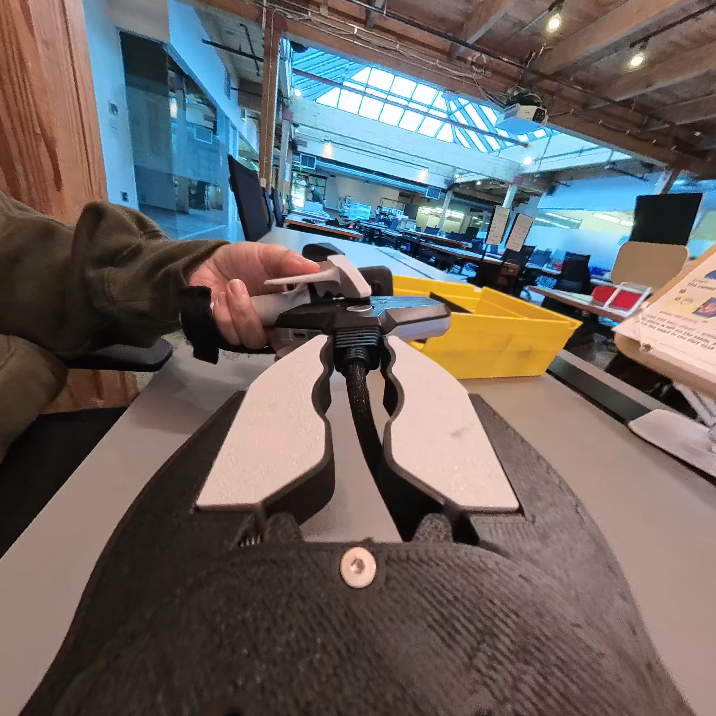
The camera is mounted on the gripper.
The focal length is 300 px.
The depth of the yellow bin at x=496, y=333 is 405 millimetres.
The switch at x=410, y=317 has a depth from the camera of 162 millimetres.
The range from the camera to point x=247, y=487 is 67 millimetres.
The camera sees point x=410, y=474 at a depth of 70 millimetres.
The estimated distance from the yellow bin at x=496, y=333 to the switch at x=410, y=317 is 289 millimetres.
The camera sees point x=141, y=142 at a depth of 4361 millimetres.
From the lens, point x=663, y=62 is about 3811 millimetres away.
The actual distance between point x=141, y=142 and point x=410, y=474 is close to 6187 millimetres.
